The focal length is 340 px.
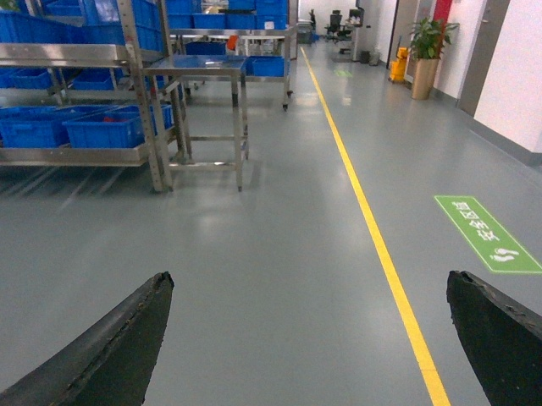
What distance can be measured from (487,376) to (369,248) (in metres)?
1.73

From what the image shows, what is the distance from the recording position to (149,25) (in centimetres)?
222.0

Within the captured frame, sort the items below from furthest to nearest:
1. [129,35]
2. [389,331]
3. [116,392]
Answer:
[129,35], [389,331], [116,392]

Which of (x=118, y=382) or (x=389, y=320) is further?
(x=389, y=320)

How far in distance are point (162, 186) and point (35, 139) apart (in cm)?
75.1

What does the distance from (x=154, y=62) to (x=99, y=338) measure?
2446mm

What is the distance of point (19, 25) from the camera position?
1722 mm

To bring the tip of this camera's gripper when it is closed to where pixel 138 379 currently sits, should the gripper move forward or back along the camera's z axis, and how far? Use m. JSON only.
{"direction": "back", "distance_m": 0.020}

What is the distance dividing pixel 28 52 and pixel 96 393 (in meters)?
2.15

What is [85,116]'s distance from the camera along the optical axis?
2.16 meters

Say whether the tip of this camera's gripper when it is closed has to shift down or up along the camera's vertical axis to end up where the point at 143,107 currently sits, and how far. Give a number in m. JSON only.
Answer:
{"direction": "up", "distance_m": 0.611}

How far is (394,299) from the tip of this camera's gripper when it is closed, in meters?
1.47

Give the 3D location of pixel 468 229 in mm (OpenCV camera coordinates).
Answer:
(1089, 107, 1917)

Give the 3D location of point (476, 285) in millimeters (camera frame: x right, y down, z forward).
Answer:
(56, 21, 94)

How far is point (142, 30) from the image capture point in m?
2.12

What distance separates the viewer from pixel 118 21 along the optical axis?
2.03 m

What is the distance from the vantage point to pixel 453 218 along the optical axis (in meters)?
2.02

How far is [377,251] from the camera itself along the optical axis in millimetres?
1722

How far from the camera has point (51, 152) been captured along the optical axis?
194.8cm

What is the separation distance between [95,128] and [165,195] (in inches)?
22.37

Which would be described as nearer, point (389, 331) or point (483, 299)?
point (483, 299)

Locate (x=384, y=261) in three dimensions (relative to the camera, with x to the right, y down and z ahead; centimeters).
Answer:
(52.4, 24.9, 165.4)

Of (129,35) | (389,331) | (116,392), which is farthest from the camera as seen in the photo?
(129,35)

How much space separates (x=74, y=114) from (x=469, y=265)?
258.3 cm

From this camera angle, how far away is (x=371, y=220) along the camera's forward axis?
1986 millimetres

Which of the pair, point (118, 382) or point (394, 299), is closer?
point (118, 382)

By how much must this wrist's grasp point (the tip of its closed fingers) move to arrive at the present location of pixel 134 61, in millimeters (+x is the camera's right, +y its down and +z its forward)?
(-765, -823, 1706)
